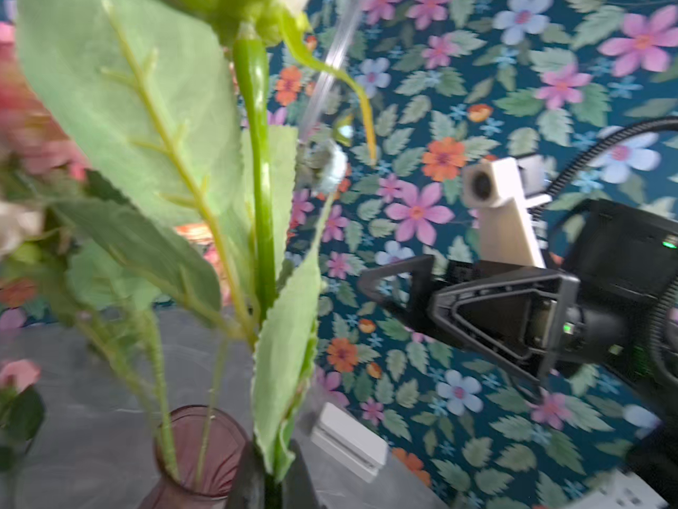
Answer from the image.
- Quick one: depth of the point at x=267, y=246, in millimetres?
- About 84 mm
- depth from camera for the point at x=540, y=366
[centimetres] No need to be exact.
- About 24 cm
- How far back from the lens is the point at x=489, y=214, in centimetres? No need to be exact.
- About 30 cm
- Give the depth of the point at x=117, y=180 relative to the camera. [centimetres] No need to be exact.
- About 6 cm
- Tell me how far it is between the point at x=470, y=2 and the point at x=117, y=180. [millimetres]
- About 949 mm
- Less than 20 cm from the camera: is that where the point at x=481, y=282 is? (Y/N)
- N
